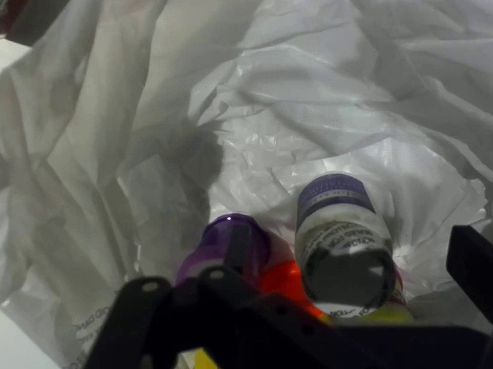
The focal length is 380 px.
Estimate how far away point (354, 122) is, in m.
0.20
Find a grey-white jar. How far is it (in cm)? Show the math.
Location: (345, 241)
Endpoints: (297, 264), (390, 241)
Span in the image = sqrt((390 - 297)**2 + (264 - 241)**2) = 96 px
Actual span ~ 4.2 cm
Distance = focal length * actual span / span in the image = 380 * 4.2 / 96 = 16.6 cm
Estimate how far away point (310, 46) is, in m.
0.19
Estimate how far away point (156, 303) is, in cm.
10.0
